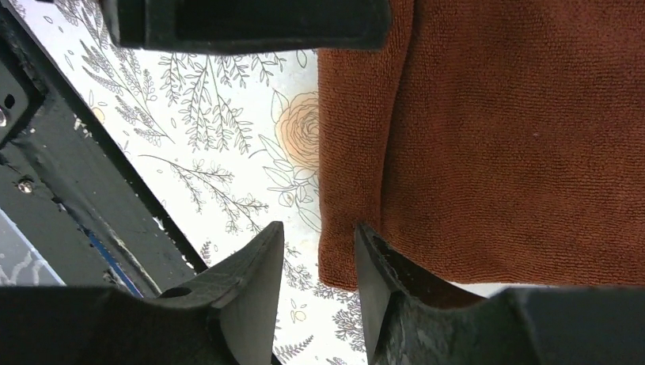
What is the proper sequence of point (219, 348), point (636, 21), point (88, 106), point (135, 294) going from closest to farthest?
point (219, 348)
point (636, 21)
point (88, 106)
point (135, 294)

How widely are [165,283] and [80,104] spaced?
0.130 meters

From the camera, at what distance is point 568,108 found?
126mm

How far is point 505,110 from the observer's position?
13.2 cm

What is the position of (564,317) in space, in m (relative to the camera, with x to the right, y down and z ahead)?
(0.023, 0.013, 0.032)

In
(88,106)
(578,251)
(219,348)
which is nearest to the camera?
(219,348)

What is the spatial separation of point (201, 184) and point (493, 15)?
0.166 meters

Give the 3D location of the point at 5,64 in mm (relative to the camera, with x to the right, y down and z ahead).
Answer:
(-190, -70, 203)

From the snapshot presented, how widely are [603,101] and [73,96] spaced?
27.1cm

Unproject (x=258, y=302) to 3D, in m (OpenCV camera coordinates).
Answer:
(-0.016, 0.031, 0.087)

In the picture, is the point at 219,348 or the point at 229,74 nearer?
the point at 219,348

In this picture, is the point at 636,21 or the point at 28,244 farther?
the point at 28,244

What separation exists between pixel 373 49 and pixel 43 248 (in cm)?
28.6

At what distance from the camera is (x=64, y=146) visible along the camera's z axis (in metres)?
0.223

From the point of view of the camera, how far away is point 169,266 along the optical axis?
23.2 centimetres

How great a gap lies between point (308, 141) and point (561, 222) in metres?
0.117

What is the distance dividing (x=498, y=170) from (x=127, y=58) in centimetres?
19.6

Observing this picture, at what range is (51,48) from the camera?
200 millimetres

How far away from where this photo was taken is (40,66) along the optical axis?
208mm

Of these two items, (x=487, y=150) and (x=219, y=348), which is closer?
(x=219, y=348)

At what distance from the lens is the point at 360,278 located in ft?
0.402

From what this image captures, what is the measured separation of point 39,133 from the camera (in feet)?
0.738

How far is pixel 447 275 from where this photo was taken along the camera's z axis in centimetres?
15.1
